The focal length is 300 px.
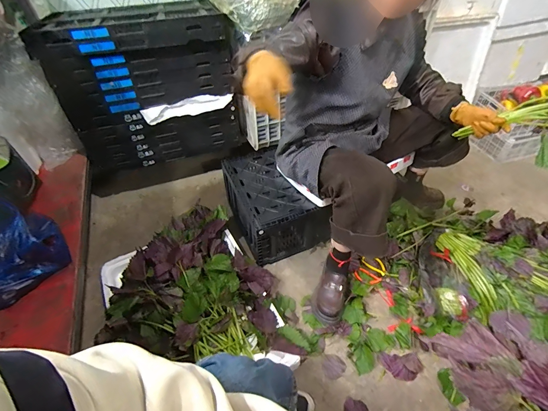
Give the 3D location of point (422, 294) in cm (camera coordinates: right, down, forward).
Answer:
(49.9, 30.1, 100.7)

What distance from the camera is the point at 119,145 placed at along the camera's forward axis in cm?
111.1

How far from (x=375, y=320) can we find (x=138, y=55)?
3.695 ft

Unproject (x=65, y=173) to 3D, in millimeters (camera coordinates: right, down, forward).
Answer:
(-713, -110, 1025)

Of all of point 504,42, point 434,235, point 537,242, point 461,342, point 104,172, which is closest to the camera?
point 461,342

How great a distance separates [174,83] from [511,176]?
162.1 cm

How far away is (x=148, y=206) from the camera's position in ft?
4.154

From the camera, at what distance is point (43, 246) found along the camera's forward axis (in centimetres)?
74.4

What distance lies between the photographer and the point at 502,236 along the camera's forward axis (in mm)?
996

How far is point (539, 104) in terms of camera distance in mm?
720

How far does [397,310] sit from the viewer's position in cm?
97.6

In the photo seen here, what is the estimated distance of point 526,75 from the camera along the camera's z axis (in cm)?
178.8

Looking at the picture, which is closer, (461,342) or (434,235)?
(461,342)

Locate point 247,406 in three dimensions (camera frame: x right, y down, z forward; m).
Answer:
(-0.031, 0.233, 0.346)

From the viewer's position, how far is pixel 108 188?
4.457 ft

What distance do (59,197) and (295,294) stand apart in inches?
33.75

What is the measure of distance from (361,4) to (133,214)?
1095mm

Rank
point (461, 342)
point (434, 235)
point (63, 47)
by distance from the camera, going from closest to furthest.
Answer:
point (461, 342)
point (63, 47)
point (434, 235)

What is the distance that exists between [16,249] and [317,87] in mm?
864

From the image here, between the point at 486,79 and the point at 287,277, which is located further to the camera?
the point at 486,79

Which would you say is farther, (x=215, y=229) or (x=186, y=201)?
(x=186, y=201)

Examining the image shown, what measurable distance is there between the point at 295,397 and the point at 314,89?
31.19 inches

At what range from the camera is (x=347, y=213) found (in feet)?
2.614
